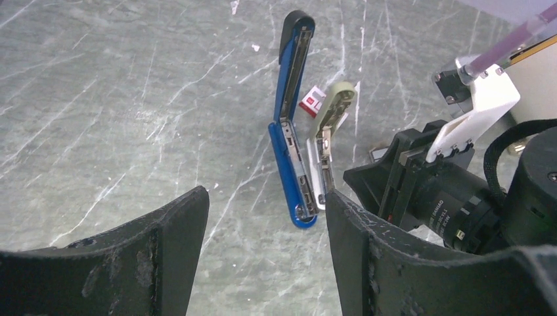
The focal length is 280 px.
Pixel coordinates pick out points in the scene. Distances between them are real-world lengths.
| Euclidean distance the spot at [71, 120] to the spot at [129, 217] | 0.139 m |
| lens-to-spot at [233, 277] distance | 0.347 m |
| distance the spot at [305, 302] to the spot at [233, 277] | 0.098 m |
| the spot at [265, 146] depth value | 0.401 m |
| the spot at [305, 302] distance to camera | 0.361 m |
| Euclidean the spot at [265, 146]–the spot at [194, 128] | 0.098 m |
